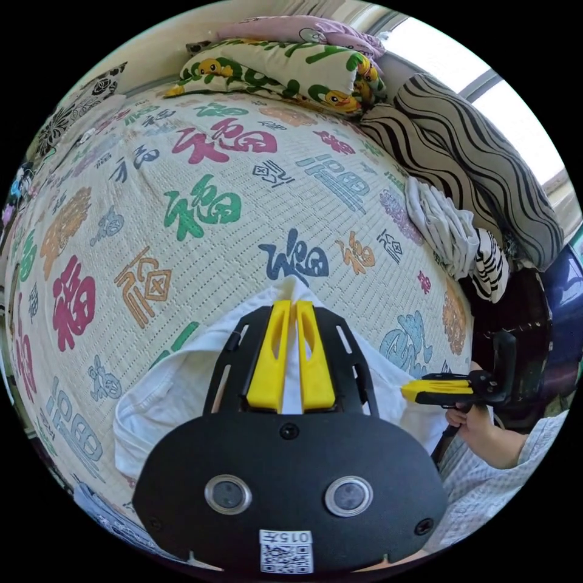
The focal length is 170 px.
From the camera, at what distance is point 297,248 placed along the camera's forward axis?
26.5 centimetres

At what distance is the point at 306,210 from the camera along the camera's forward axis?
293 millimetres

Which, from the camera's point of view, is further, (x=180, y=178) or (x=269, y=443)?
(x=180, y=178)

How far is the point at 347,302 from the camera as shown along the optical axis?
27.0 cm

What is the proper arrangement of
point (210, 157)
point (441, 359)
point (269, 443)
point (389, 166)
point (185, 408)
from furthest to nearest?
point (389, 166) > point (441, 359) > point (210, 157) > point (185, 408) > point (269, 443)

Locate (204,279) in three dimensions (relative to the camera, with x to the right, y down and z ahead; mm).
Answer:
(-123, -23, 210)

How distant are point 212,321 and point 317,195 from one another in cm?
30.5

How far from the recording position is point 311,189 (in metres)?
0.32

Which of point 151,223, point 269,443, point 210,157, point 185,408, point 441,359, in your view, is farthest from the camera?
point 441,359

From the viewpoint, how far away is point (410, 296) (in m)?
0.34

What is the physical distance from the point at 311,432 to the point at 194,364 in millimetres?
195

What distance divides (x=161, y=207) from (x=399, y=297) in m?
0.48

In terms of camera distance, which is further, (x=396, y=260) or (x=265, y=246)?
(x=396, y=260)

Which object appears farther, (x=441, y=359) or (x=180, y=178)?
(x=441, y=359)

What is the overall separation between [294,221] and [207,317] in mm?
207

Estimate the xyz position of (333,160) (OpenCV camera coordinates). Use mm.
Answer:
(109, -387, 388)

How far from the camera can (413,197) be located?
453 millimetres

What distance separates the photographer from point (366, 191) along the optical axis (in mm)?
389

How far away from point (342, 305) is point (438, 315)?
334 millimetres

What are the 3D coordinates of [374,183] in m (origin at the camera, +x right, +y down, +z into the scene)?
(0.243, -0.347, 0.425)

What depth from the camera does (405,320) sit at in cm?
31.1

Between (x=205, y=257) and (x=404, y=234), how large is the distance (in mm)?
470

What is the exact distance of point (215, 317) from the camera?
0.20 meters
